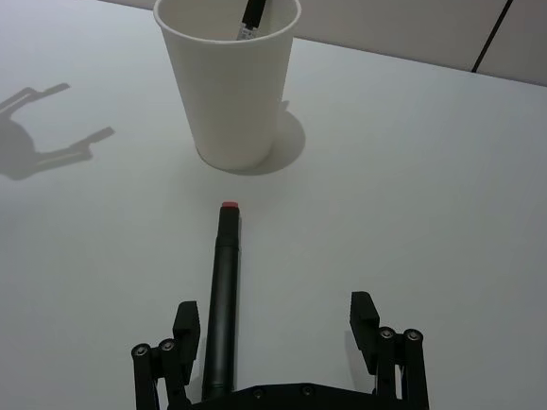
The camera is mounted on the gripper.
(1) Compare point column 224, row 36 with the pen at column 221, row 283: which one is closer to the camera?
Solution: The pen at column 221, row 283 is closer to the camera.
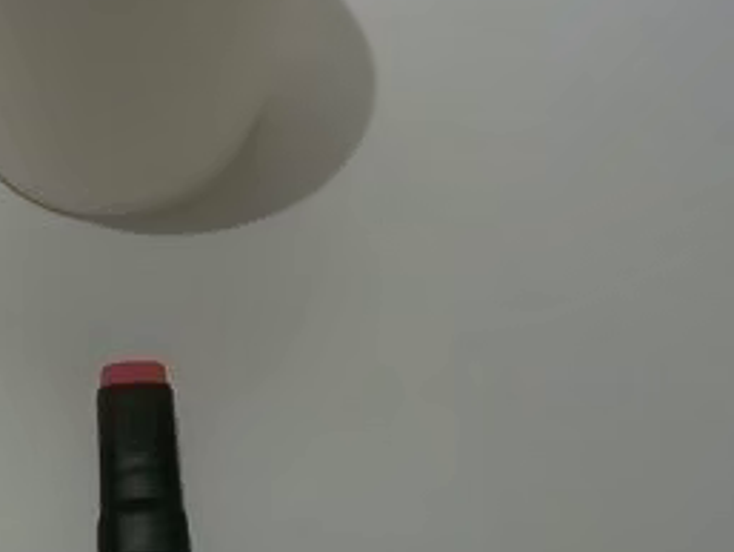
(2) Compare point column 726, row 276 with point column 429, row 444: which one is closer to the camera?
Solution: Point column 429, row 444 is closer to the camera.
